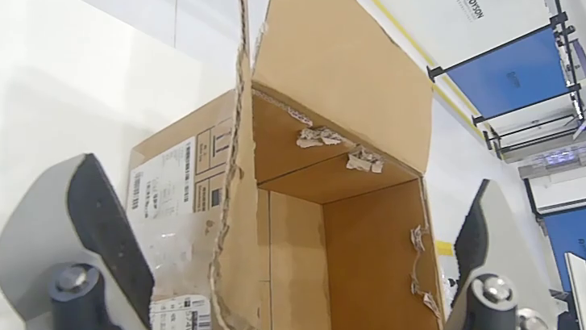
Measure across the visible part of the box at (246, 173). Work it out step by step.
Physical span ≈ 31.7 cm
Edges: (130, 178), (426, 166)
Span in the image = sqrt((426 - 130)^2 + (178 - 166)^2) = 296 px
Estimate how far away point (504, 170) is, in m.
5.061
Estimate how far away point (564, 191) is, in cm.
542.0
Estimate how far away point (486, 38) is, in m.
3.181
